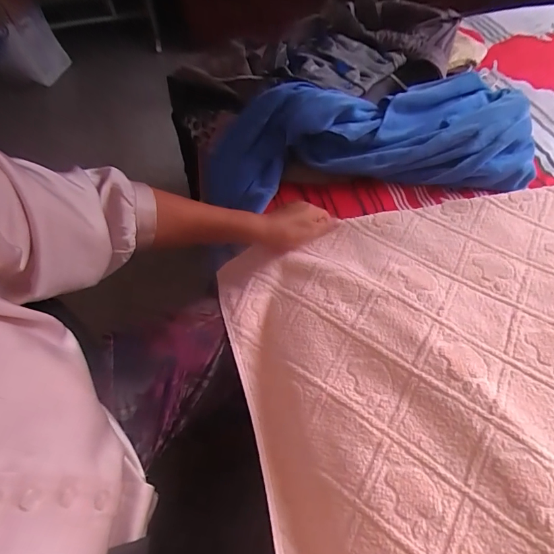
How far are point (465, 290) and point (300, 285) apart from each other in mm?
219

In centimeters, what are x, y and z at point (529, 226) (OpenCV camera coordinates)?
(37.7, -7.5, 58.9)

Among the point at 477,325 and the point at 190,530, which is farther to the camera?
the point at 190,530

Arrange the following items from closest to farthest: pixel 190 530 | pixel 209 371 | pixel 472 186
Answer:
pixel 209 371
pixel 472 186
pixel 190 530

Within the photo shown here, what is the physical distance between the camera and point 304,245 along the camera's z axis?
57.7 cm

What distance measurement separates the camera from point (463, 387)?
0.433 metres

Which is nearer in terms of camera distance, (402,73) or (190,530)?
(402,73)

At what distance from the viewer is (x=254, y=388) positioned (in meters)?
0.514

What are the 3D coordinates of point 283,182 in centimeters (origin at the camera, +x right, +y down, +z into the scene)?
(1.1, -16.5, 68.9)

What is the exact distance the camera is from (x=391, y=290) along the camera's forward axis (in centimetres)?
52.1

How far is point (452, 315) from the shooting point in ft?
1.622

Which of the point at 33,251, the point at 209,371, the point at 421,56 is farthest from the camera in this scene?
the point at 421,56

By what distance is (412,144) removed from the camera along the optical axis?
2.067ft

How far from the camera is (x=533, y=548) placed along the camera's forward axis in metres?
0.349

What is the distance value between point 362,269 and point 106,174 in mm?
346

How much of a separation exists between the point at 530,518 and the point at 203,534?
82.0 cm

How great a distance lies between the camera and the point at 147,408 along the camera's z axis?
1.631 feet

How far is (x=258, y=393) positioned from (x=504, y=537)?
28.8 cm

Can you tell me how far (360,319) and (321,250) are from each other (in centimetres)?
13.1

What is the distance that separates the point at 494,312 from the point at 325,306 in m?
0.212

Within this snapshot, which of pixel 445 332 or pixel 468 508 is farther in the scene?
pixel 445 332

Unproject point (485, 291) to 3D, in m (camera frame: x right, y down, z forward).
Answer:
(0.275, 0.019, 0.520)

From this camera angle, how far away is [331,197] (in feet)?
2.137
